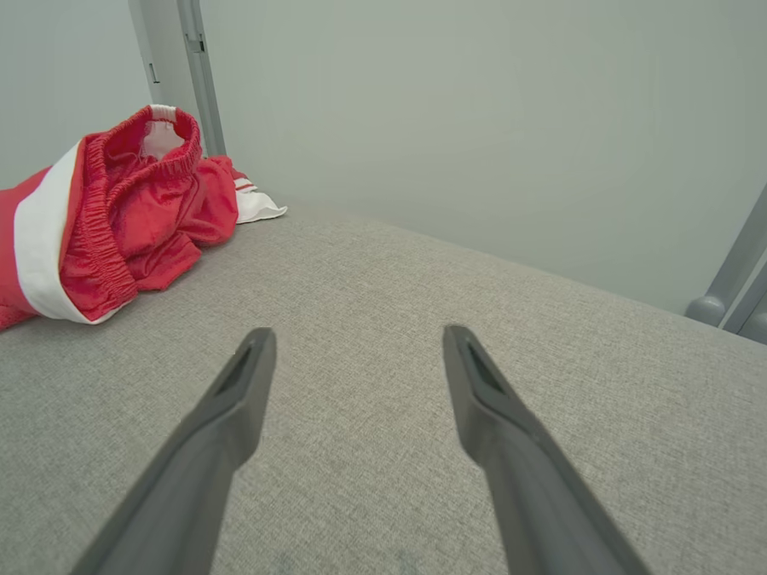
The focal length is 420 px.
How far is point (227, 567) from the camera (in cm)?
17.0
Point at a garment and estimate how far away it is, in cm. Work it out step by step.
Position in the image: (89, 221)
Opposite edges: (65, 153), (141, 292)
Size in the image = sqrt((141 - 65)^2 + (292 - 153)^2) = 158 px
True size: about 11.5 cm
Distance from the camera = focal length * true size / size in the image = 420 * 11.5 / 158 = 30.6 cm
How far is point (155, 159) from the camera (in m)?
0.37
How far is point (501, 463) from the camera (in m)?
0.08
